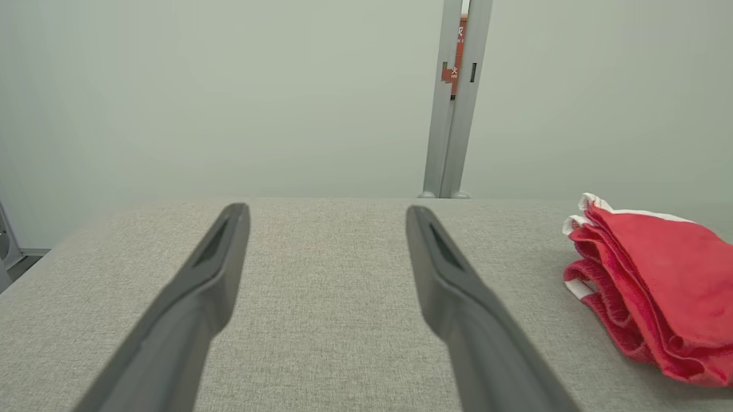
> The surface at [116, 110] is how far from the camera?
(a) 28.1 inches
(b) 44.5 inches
a
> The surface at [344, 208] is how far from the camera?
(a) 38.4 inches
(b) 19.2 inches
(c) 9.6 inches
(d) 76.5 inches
b
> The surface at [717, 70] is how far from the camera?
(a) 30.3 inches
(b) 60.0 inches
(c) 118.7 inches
a
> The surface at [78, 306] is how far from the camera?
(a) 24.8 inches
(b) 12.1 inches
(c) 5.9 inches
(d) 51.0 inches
b
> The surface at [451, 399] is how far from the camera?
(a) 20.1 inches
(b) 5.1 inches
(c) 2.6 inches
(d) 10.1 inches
d
